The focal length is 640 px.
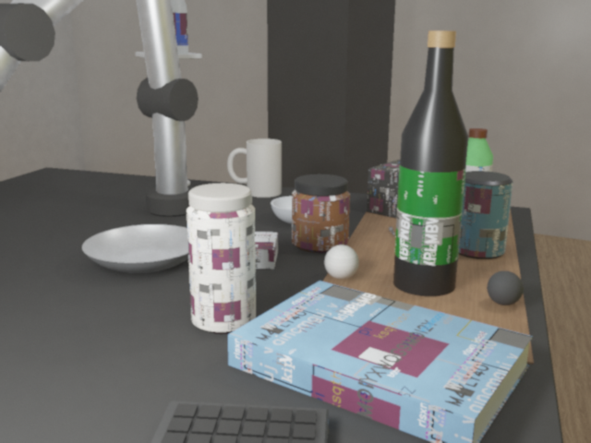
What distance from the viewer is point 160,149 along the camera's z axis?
104.9 cm

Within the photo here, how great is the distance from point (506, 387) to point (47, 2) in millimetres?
686

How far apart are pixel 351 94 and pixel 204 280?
1403 mm

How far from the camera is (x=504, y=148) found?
340.5cm

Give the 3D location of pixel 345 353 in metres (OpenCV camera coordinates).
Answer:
(0.044, 0.115, 0.558)

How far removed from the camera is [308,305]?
653 millimetres

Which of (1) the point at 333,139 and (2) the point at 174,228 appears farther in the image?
(1) the point at 333,139

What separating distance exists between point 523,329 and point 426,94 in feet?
0.904

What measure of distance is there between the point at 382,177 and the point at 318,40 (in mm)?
925

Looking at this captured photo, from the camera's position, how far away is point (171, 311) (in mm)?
714

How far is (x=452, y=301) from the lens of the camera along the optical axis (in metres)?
0.742

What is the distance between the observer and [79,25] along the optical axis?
4.393 metres

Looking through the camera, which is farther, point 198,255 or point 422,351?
point 198,255

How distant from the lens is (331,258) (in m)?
0.785

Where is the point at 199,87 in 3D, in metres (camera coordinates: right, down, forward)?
(-0.617, -0.867, 4.113)

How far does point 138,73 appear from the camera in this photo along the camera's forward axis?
14.068 feet

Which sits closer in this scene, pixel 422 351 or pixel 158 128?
pixel 422 351
